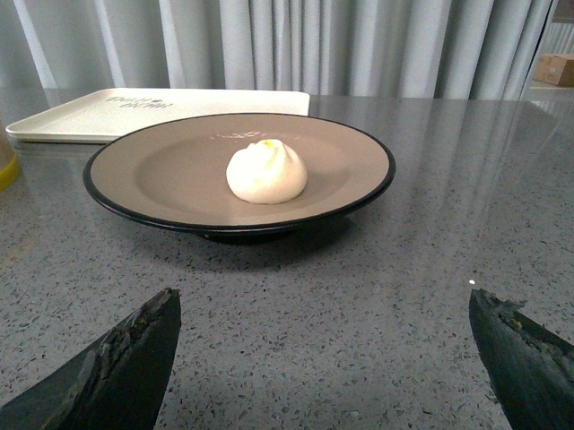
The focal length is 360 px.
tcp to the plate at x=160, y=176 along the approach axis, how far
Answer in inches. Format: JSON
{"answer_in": 7.2}
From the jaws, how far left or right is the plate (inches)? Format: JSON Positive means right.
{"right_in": -4.2}
